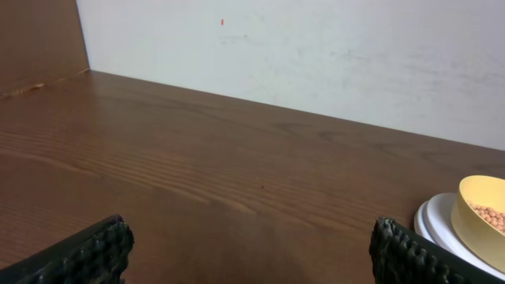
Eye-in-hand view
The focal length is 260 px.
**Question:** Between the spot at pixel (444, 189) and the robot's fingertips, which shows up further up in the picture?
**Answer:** The spot at pixel (444, 189).

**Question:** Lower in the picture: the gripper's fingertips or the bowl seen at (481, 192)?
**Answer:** The gripper's fingertips.

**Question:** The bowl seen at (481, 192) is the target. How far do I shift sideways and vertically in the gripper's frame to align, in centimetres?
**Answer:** Right 27.6 cm, down 11.8 cm.

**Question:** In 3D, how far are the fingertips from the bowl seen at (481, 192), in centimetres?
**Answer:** Approximately 35.0 cm.

